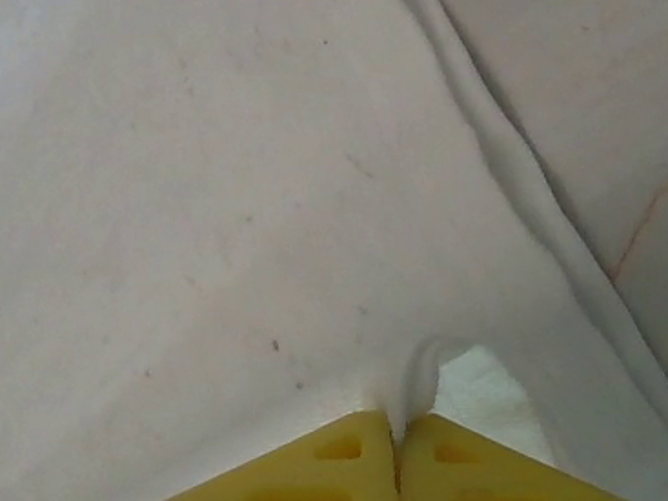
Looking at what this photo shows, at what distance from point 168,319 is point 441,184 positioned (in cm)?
10.4

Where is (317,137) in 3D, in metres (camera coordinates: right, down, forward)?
(-0.004, -0.027, 0.171)

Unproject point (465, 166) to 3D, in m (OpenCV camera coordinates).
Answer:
(0.028, -0.018, 0.150)

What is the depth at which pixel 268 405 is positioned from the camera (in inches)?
8.02

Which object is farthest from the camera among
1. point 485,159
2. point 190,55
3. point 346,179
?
point 190,55

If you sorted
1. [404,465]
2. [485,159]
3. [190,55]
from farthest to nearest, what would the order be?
1. [190,55]
2. [485,159]
3. [404,465]

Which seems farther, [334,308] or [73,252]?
[73,252]

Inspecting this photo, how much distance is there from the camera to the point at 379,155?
16.2cm

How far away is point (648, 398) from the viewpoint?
138mm

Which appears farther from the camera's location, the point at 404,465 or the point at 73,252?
the point at 73,252

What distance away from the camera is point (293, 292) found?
7.38 inches

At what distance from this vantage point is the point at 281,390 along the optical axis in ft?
0.654

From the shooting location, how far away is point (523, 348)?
0.152 metres

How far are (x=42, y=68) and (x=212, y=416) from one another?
0.120m

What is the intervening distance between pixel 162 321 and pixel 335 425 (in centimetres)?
14.3

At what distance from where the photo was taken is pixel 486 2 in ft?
0.451

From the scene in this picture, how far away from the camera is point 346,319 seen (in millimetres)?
179

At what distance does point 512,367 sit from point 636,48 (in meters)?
0.071

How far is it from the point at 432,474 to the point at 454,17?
99 mm

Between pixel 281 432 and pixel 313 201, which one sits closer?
pixel 313 201

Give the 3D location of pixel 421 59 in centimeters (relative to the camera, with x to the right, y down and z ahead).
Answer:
(1.9, -4.1, 14.9)

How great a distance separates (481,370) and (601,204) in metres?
0.048

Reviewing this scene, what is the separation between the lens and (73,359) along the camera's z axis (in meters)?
0.256
